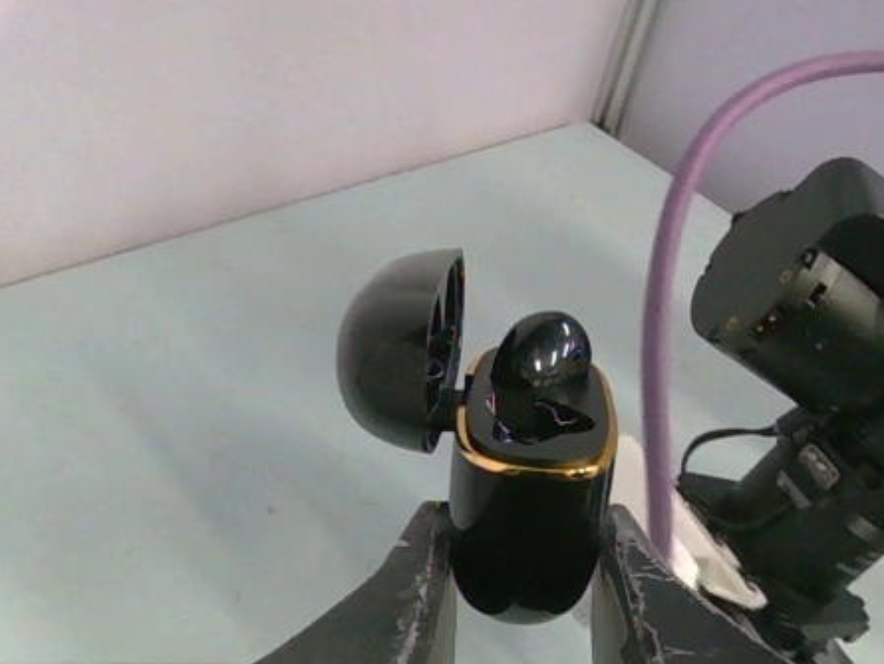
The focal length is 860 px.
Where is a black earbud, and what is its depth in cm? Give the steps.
Location: (529, 416)
Edges: (400, 261), (591, 575)
Size in the image = √((591 - 400)² + (575 - 261)²) = 368 px
True size ≈ 5.3 cm
Depth = focal length × true size / size in the image = 860 × 5.3 / 368 = 12.4 cm
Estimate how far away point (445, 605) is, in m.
0.113
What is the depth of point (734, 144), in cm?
90.4
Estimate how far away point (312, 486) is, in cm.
50.7
